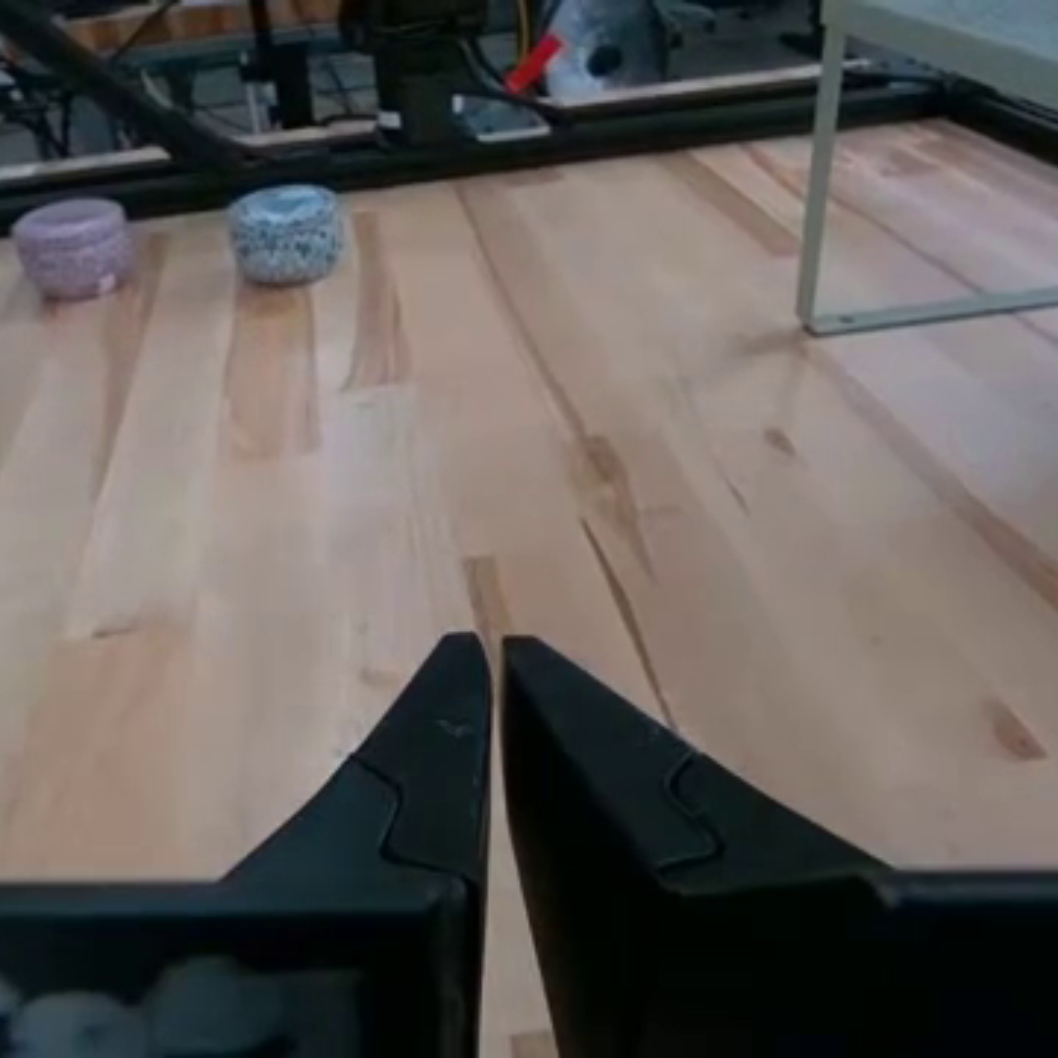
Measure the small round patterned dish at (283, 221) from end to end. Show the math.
True size ~ 5.8 cm
Edge pixels: (234, 243), (342, 227)
Size in the image = sqrt((342 - 234)**2 + (243 - 227)**2) = 109 px
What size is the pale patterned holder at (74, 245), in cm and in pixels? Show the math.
True size ~ 5.9 cm
Edge pixels: (22, 263), (127, 236)
Size in the image = sqrt((127 - 22)**2 + (263 - 236)**2) = 108 px
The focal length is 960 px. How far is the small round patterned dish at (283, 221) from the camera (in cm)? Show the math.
Distance from the camera = focal length * true size / size in the image = 960 * 5.8 / 109 = 51.1 cm
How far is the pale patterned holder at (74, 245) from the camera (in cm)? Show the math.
Distance from the camera = focal length * true size / size in the image = 960 * 5.9 / 108 = 52.4 cm
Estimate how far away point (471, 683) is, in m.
0.091
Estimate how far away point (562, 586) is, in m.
0.303
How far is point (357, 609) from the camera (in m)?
0.304
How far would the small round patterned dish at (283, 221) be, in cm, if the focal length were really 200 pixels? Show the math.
Distance from the camera = focal length * true size / size in the image = 200 * 5.8 / 109 = 10.6 cm
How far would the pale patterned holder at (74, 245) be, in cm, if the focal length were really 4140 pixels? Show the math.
Distance from the camera = focal length * true size / size in the image = 4140 * 5.9 / 108 = 226.2 cm
